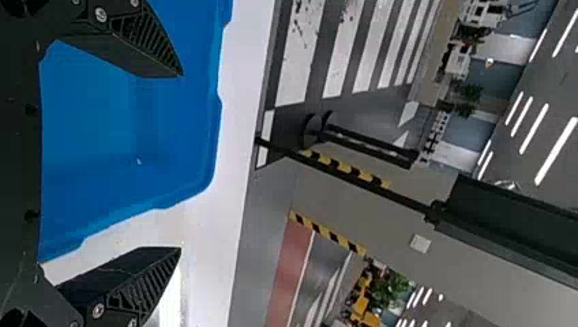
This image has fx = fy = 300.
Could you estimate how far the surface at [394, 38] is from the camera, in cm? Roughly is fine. around 378 centimeters
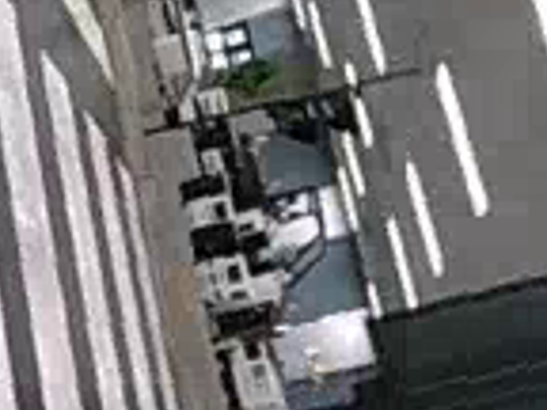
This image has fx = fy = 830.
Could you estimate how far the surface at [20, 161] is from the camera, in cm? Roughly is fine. around 344 centimeters
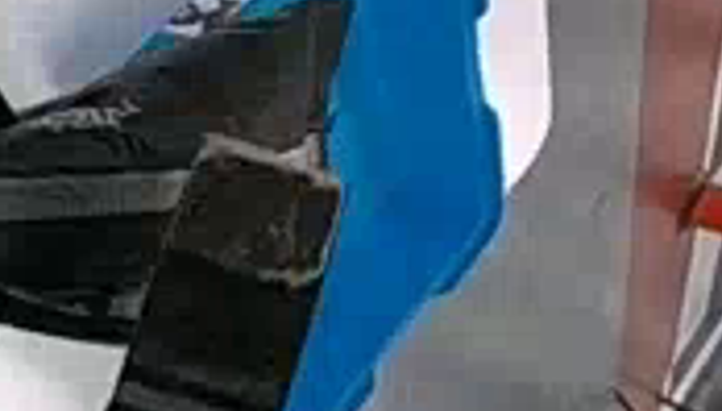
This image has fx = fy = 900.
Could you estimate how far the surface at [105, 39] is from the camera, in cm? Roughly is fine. around 40 centimeters
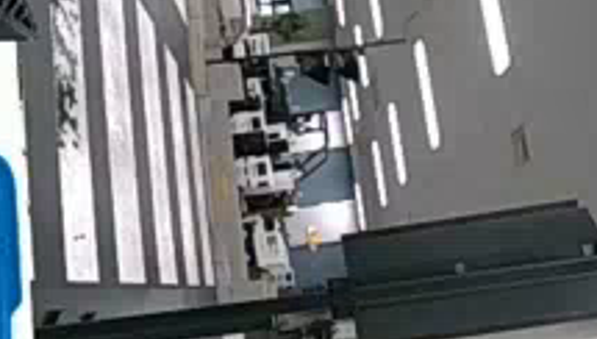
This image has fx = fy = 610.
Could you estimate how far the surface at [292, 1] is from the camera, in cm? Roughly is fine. around 812 centimeters
